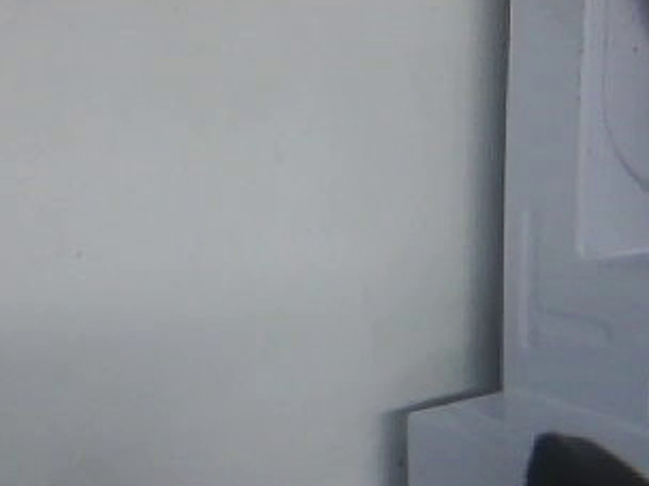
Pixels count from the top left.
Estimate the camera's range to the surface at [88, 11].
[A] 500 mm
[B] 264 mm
[B] 264 mm
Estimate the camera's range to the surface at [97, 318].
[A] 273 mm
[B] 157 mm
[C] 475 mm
[A] 273 mm
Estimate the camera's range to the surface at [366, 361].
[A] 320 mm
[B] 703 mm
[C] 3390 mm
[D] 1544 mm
[A] 320 mm
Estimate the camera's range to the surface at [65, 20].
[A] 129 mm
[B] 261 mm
[B] 261 mm
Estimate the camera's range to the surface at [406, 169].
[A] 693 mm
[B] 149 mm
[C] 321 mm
[C] 321 mm
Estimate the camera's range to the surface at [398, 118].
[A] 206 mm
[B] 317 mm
[B] 317 mm
